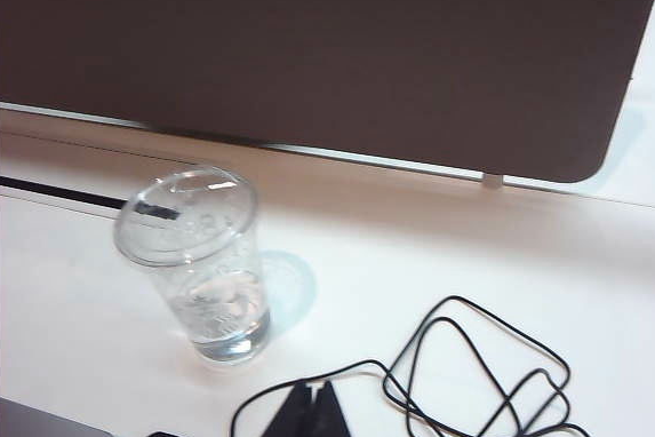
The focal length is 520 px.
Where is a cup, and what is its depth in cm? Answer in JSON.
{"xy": [184, 228], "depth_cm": 34.3}
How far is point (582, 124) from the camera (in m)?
0.467
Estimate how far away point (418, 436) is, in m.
0.376
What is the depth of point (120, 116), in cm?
67.2
